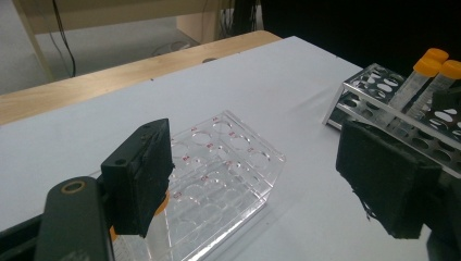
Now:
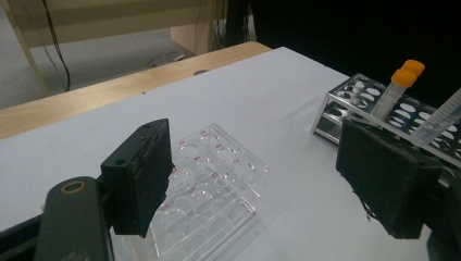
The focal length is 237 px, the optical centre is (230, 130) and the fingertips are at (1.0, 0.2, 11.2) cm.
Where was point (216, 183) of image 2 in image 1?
[229, 172]
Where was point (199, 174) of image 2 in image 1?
[211, 162]
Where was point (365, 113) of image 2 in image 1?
[383, 104]
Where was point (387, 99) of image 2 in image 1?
[407, 90]
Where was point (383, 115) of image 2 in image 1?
[402, 107]
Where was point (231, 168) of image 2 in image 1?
[243, 157]
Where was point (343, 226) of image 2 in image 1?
[356, 220]
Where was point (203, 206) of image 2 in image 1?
[216, 194]
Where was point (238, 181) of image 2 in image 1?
[252, 170]
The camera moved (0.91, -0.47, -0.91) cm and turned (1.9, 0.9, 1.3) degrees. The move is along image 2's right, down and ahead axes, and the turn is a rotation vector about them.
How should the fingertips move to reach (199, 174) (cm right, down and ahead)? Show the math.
In image 1: (211, 162)
Lens distortion: small
Corrected for the turn = (211, 162) rotated by (-1.9, -0.9, -1.3) degrees = (208, 171)
Parallax in x = 208 - 199 = 9 px, too small to triangulate
Depth ≈ 19.8 cm
Right of the camera = (x - centre x) · depth / focal length = (199 - 230) · 19.8 / 237 = -2.6 cm
Down from the camera = (y - centre y) · depth / focal length = (174 - 130) · 19.8 / 237 = 3.7 cm
Offset = (right, down, depth) - fingertips = (-2.6, 3.7, 19.8) - (1.0, 0.2, 11.2) = (-3.6, 3.5, 8.6) cm
Between the fingers? no
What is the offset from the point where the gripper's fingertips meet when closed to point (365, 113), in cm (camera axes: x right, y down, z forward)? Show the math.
In image 1: (383, 104)
Lens distortion: small
Corrected for the turn = (383, 104) rotated by (-1.9, -0.9, -1.3) degrees = (377, 109)
Parallax in x = 377 - 365 = 12 px
Pixels from centre = 377 - 230 = 147 px
Depth = (focal length · move right - pixels from centre · move ahead) / parallax = (237 · 0.91 - 147 · (-0.91)) / 12 = (215.67 - (-133.77)) / 12 = 349.44 / 12 = 29.1 cm
Right of the camera ≈ 16.7 cm
Down from the camera ≈ -2.1 cm
Offset = (right, down, depth) - fingertips = (16.7, -2.1, 29.1) - (1.0, 0.2, 11.2) = (15.7, -2.3, 17.9) cm
Between the fingers? no
